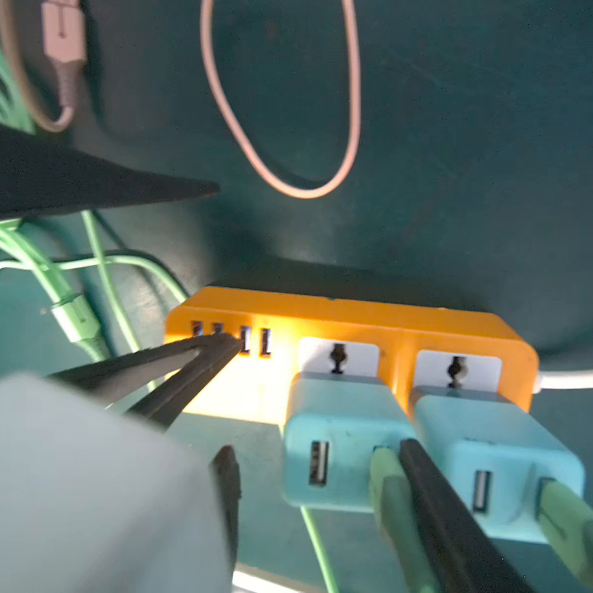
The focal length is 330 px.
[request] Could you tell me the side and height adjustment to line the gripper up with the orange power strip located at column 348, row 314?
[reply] right by 0.015 metres, up by 0.014 metres
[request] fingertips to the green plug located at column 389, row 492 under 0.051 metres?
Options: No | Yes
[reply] Yes
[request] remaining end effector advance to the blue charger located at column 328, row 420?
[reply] 0.007 metres
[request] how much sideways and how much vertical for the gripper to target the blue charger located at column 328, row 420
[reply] right by 0.004 metres, up by 0.010 metres
